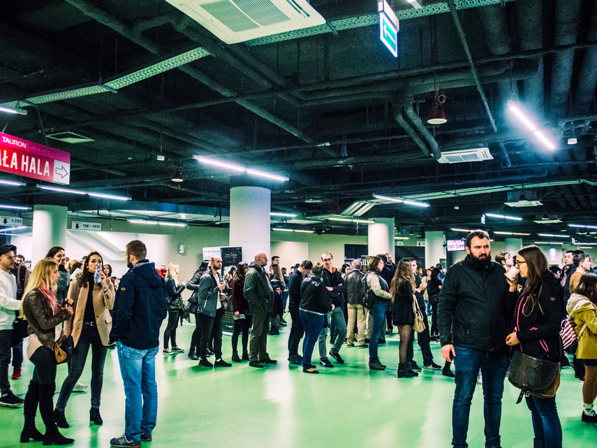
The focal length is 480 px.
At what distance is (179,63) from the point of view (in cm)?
566

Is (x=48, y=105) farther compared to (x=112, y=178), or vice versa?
(x=112, y=178)

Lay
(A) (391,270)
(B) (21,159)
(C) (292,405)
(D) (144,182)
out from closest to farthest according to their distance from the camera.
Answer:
(C) (292,405), (B) (21,159), (A) (391,270), (D) (144,182)

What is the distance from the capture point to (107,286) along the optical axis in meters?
4.41

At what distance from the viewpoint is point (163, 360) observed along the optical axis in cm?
742

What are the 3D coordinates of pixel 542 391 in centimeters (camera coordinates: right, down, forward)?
(157, 108, 313)

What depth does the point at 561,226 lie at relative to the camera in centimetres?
2443

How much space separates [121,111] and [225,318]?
15.2ft

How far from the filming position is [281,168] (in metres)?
10.5

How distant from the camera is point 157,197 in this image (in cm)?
1738

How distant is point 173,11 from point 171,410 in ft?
12.9

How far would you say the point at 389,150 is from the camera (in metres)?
9.83

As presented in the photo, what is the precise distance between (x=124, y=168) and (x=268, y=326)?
25.9ft

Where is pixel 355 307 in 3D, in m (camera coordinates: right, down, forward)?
(1.03, 1.52, 8.80)

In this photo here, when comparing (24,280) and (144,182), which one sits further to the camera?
(144,182)

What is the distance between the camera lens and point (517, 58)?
5.92m

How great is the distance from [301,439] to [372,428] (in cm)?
68

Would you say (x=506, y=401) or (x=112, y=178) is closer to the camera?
(x=506, y=401)

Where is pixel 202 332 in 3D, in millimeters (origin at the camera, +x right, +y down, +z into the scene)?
(-1387, 1568, 6997)

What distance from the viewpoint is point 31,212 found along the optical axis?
1886 centimetres

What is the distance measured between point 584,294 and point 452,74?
3.26 metres

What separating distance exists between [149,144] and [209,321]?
17.2 ft

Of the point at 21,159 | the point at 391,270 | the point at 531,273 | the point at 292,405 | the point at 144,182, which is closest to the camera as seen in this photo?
the point at 531,273
